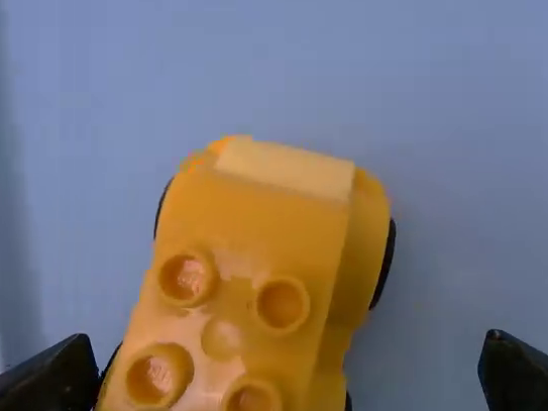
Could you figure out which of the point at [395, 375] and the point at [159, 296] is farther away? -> The point at [395, 375], it's more distant.
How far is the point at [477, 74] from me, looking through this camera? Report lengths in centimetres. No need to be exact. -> Estimated at 14 centimeters.
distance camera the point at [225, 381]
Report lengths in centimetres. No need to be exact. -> Looks like 7 centimeters.
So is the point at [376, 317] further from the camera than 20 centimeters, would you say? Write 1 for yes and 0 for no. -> 0
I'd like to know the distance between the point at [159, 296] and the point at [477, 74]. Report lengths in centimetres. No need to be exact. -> Approximately 13 centimeters.
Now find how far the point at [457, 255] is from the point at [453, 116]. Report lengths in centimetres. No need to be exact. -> About 5 centimeters, straight-line.
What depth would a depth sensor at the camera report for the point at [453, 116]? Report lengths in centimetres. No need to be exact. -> About 13 centimeters.
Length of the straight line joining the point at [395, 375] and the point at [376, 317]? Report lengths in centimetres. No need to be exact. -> They're about 2 centimeters apart.
